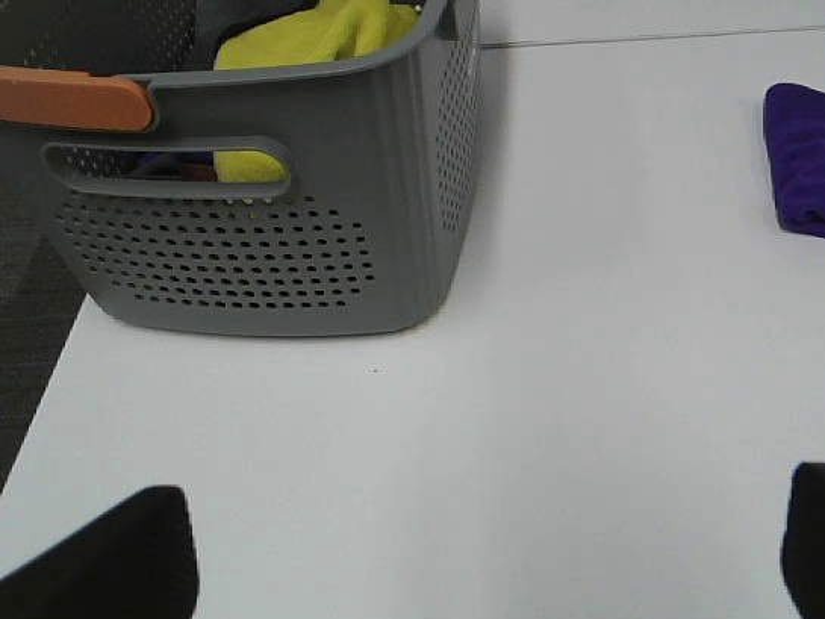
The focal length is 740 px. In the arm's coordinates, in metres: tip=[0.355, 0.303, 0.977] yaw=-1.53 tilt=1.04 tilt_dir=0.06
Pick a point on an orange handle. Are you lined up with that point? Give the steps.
Orange handle: at (76, 94)
Where the gripper would land if it went straight down: below the picture
Offset right in the picture ≈ -0.175 m
Offset up in the picture ≈ 0.233 m
Picture right, in the arm's axes = (cos(yaw), sin(yaw)) = (cos(-1.53), sin(-1.53)) = (0.041, -0.999)
Picture up, in the arm's axes = (-sin(yaw), cos(yaw)) = (0.999, 0.041)
Move = offset right * picture right + offset up * picture up = -0.175 * (0.041, -0.999) + 0.233 * (0.999, 0.041) = (0.226, 0.184) m
New position = tip + move = (0.355, 0.303) + (0.226, 0.184) = (0.581, 0.487) m
Length of the move = sqrt(0.226^2 + 0.184^2) = 0.291 m
Lined up (within 0.02 m)? 0.291 >= 0.02, so no
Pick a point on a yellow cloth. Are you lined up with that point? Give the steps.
Yellow cloth: at (326, 37)
Where the gripper would land if it went straight down: below the picture
Offset right in the picture ≈ -0.099 m
Offset up in the picture ≈ 0.395 m
Picture right, in the arm's axes = (cos(yaw), sin(yaw)) = (cos(-1.53), sin(-1.53)) = (0.041, -0.999)
Picture up, in the arm's axes = (-sin(yaw), cos(yaw)) = (0.999, 0.041)
Move = offset right * picture right + offset up * picture up = -0.099 * (0.041, -0.999) + 0.395 * (0.999, 0.041) = (0.391, 0.115) m
New position = tip + move = (0.355, 0.303) + (0.391, 0.115) = (0.746, 0.418) m
Length of the move = sqrt(0.391^2 + 0.115^2) = 0.408 m
Lined up (within 0.02 m)? 0.408 >= 0.02, so no
